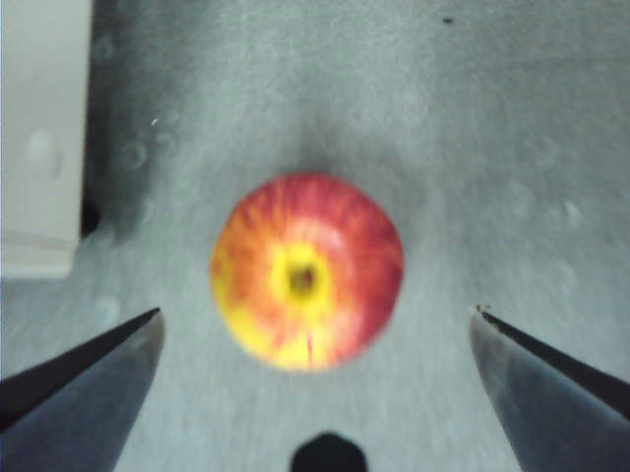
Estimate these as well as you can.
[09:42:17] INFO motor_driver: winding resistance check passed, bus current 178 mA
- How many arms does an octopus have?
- An octopus has eight arms.
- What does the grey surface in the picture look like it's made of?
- Possibly metal or smooth stone
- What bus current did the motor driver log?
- The motor driver logged a bus current of 178 mA.
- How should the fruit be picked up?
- Hold it gently around its sides so it doesn't bruise.
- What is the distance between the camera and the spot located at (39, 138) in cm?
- 17.6 centimeters.
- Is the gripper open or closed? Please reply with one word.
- Open
